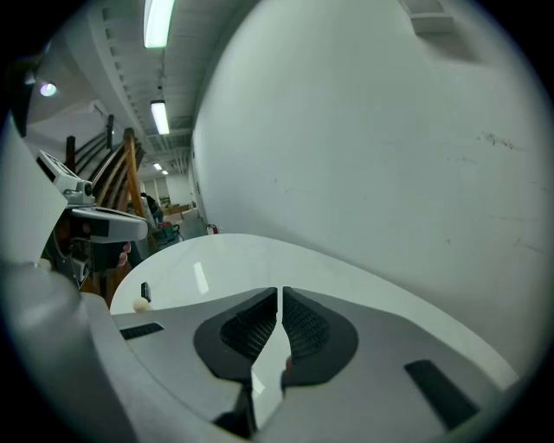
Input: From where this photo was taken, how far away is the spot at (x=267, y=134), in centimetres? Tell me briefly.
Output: The spot at (x=267, y=134) has a depth from the camera of 46.8 cm.
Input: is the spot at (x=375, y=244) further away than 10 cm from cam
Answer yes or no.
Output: yes
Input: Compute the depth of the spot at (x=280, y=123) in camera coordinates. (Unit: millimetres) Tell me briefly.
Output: The estimated depth of the spot at (x=280, y=123) from the camera is 396 mm.
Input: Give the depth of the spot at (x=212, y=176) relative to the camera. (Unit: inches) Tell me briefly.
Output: The spot at (x=212, y=176) is at a depth of 53.6 in.
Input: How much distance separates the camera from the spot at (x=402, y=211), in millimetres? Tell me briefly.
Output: Looking through the camera, the spot at (x=402, y=211) is about 207 mm away.
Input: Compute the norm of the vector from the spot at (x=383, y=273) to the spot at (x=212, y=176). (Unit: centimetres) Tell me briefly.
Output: The distance of the spot at (x=383, y=273) from the spot at (x=212, y=176) is about 165.2 cm.
